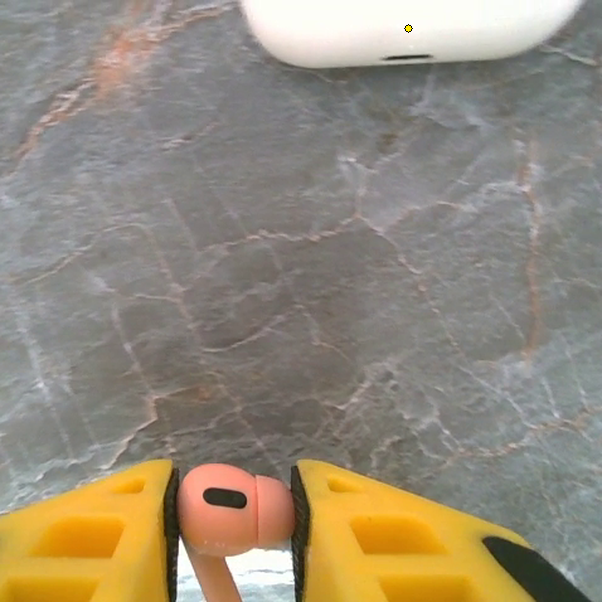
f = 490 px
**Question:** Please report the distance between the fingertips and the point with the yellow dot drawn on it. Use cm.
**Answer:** 8.6 cm.

